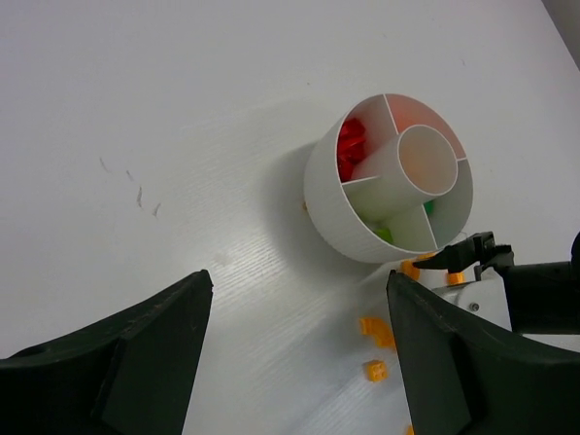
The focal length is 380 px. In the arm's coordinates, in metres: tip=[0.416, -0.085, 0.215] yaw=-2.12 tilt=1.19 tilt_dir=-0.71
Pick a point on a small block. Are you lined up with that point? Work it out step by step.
Small block: pixel (376, 367)
Spot straight below the gripper: (221, 318)
Error right in the image ≈ 0.153 m
Error up in the image ≈ -0.045 m
Image right, in the arm's axes = (cos(yaw), sin(yaw)) = (cos(-2.12), sin(-2.12)) = (-0.522, -0.853)
Image up, in the arm's axes = (-sin(yaw), cos(yaw)) = (0.853, -0.522)
Move = error right × image right + error up × image up = 0.153 × (-0.522, -0.853) + (-0.045) × (0.853, -0.522) = (-0.118, -0.107) m
Target = tip + move = (0.416, -0.085) + (-0.118, -0.107) = (0.298, -0.192) m
Distance to move = √((-0.118)² + (-0.107)²) = 0.159 m
Lined up (within 0.02 m)? 0.159 ≥ 0.02, so no
